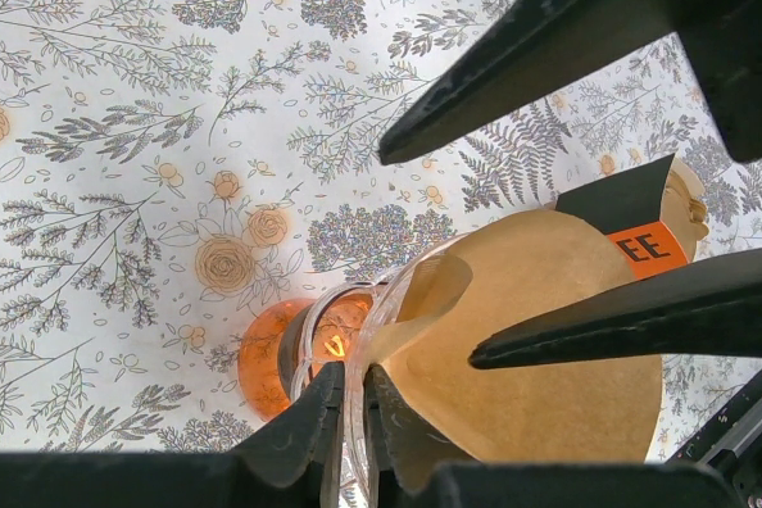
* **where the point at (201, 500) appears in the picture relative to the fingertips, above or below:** below
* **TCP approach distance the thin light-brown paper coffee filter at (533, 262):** 2.1 cm
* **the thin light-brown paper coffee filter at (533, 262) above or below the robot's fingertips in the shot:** above
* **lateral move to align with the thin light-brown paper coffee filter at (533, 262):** right: 5.1 cm
